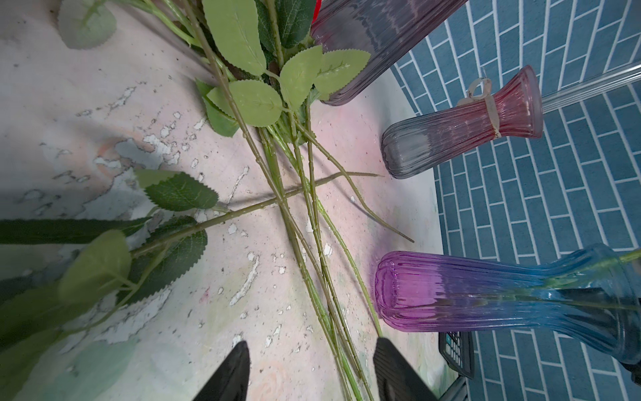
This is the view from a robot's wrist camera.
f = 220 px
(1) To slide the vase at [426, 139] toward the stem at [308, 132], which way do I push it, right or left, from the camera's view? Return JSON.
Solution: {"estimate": "left"}
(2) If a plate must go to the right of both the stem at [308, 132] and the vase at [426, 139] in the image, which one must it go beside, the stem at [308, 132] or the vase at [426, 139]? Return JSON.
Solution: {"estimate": "the vase"}
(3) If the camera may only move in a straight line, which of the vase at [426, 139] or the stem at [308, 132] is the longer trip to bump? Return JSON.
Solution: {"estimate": "the vase"}
